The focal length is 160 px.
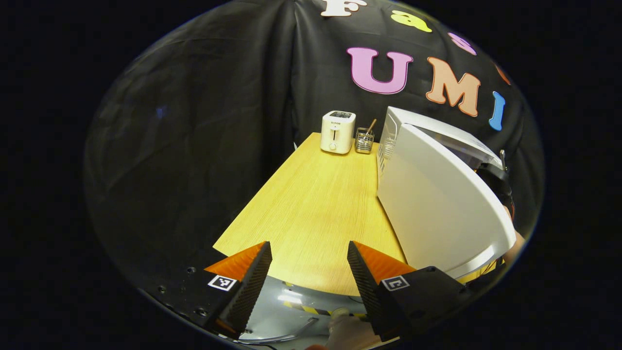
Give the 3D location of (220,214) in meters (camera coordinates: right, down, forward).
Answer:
(-0.305, 0.142, 0.452)

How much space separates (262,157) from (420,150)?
52.4 cm

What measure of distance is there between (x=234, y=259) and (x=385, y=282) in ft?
0.35

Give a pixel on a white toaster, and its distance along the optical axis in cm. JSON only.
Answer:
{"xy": [337, 131], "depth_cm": 54.8}

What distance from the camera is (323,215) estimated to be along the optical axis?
0.36m

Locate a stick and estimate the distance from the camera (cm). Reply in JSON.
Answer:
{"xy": [372, 125], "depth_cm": 63.9}

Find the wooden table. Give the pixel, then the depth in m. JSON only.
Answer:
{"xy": [320, 204], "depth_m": 0.391}

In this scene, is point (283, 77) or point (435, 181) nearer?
point (435, 181)

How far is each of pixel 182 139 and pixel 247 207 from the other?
26.4 cm

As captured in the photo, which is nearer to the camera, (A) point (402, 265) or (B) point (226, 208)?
(A) point (402, 265)

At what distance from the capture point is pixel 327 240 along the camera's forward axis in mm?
304

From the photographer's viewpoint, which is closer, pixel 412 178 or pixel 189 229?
pixel 412 178

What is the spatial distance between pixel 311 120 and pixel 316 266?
0.75m

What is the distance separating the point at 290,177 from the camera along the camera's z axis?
0.48 meters

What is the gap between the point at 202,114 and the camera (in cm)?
30.9

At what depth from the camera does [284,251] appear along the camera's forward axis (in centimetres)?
27.6

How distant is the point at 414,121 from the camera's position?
28.8 cm

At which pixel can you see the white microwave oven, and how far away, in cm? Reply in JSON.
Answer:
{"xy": [412, 126], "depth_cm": 25.9}

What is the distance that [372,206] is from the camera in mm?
390

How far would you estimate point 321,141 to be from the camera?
60.9 cm

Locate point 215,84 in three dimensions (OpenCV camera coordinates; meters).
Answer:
(-0.266, -0.299, 0.301)
